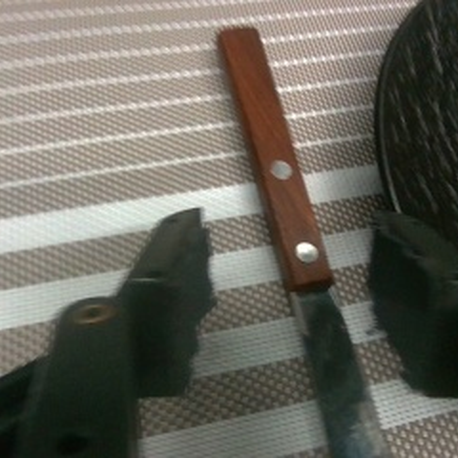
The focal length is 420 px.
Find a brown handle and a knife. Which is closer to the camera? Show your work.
Brown handle: at (279, 178), depth ≈ 12.6 cm
Knife: at (344, 399), depth ≈ 10.4 cm
Depths: 10.4 < 12.6
Closer to the camera: knife
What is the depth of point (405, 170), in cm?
11.7
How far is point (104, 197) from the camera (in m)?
0.13
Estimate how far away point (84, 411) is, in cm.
5.2
